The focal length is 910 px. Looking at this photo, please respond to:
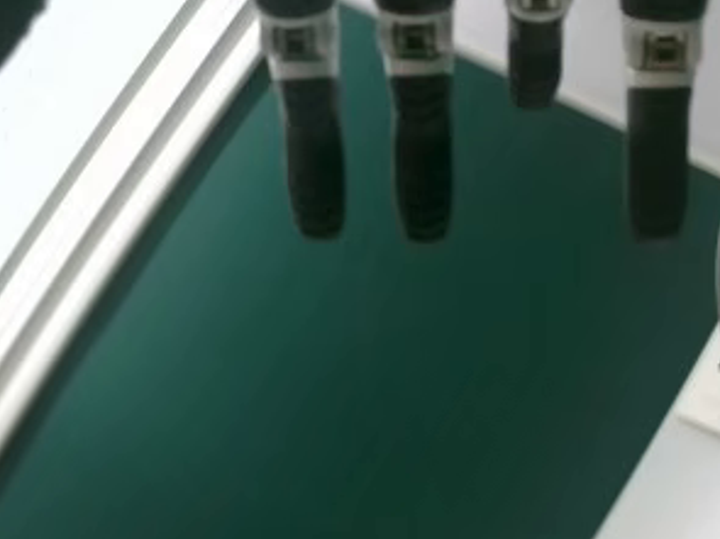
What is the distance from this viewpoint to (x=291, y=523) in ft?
2.420

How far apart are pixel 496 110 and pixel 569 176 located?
0.295 ft

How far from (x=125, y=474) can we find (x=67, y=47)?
450 millimetres

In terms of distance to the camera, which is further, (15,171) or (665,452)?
(15,171)

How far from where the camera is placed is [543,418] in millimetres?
697

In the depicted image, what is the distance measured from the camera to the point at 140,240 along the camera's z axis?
2.795 feet

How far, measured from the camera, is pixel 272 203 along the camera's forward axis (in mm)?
816

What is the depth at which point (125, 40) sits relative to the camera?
0.915 m

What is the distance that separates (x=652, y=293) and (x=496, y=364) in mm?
136

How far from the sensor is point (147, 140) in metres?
0.872

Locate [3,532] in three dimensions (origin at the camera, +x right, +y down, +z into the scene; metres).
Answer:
(-0.338, 0.253, 0.826)

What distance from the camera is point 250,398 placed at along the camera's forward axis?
2.550 feet

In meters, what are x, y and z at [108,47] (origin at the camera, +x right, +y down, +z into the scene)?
(-0.266, -0.226, 0.920)

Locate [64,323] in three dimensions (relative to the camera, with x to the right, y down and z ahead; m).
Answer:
(-0.281, 0.055, 0.855)

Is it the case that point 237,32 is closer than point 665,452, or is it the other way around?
point 665,452

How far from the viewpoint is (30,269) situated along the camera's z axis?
88.2 cm

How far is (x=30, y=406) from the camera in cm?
84.5

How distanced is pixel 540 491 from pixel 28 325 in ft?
1.665

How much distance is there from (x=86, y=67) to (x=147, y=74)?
0.252 ft

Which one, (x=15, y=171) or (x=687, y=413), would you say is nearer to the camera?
(x=687, y=413)

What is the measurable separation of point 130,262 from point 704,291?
51.3 centimetres
